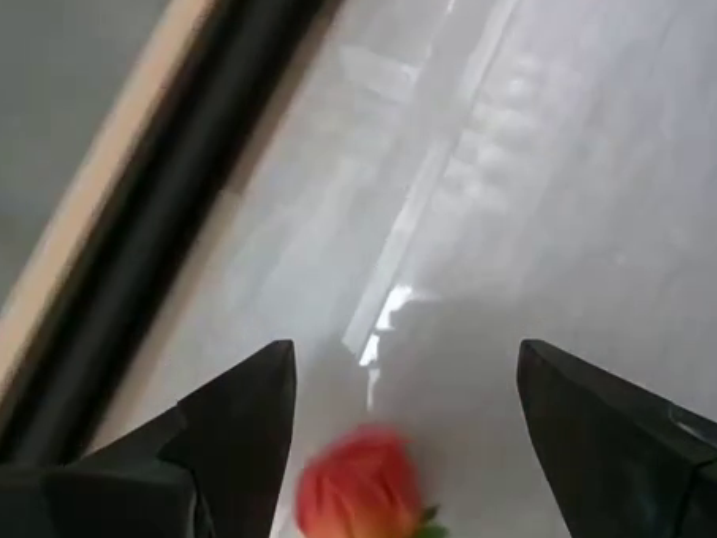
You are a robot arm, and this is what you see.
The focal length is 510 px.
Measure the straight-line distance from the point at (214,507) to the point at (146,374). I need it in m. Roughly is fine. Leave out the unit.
0.09
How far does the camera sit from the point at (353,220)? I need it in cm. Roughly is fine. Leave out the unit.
14
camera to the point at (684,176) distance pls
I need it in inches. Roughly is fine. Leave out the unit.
5
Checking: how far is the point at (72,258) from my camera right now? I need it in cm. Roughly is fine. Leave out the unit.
15
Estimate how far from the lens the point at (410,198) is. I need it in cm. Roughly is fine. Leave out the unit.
14
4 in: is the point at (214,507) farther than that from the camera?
nope
